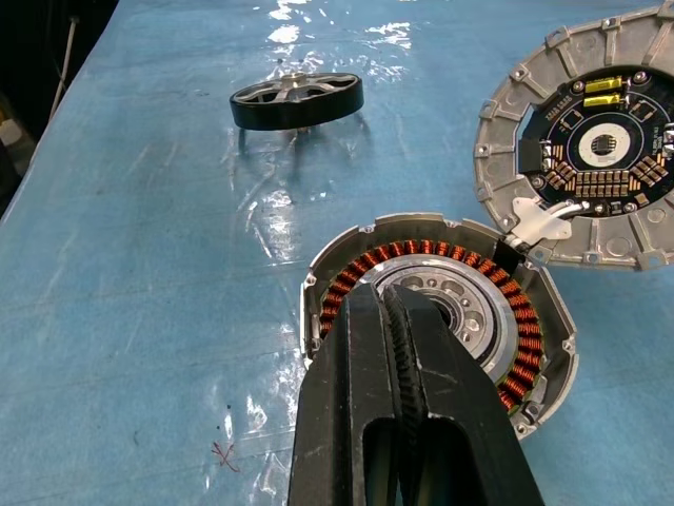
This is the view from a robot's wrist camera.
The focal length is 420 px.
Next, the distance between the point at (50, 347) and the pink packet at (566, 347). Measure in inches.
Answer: no pink packet in this image
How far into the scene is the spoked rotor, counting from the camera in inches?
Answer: 8.9
